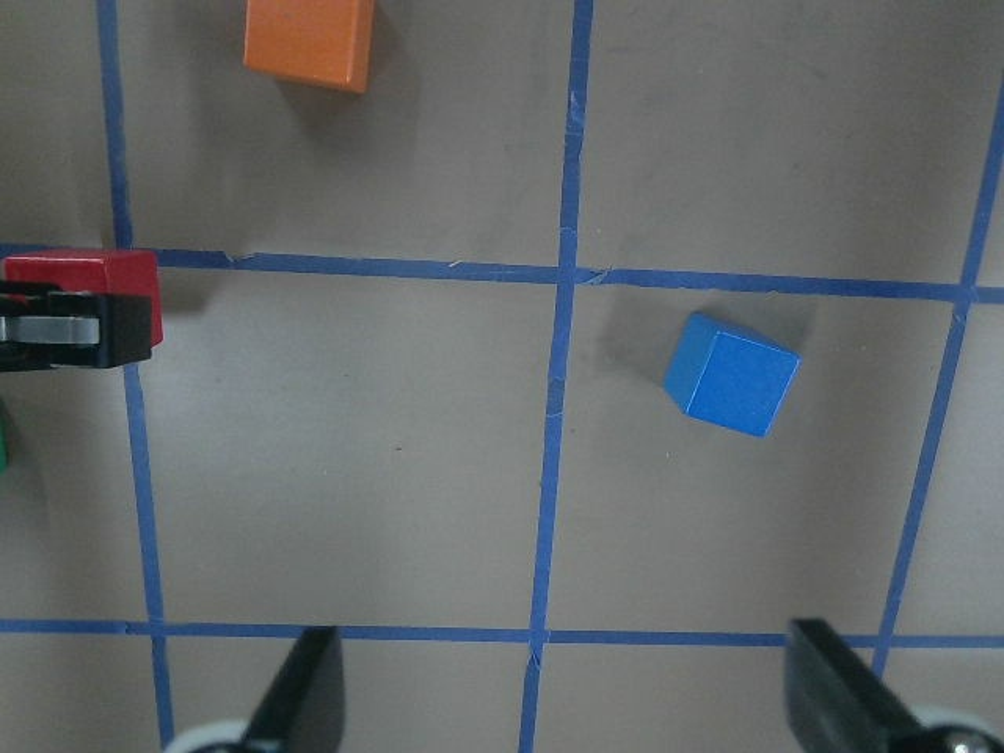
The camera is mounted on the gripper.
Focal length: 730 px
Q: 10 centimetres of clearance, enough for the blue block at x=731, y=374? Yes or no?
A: Yes
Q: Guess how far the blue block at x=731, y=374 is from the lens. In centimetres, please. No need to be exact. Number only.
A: 38
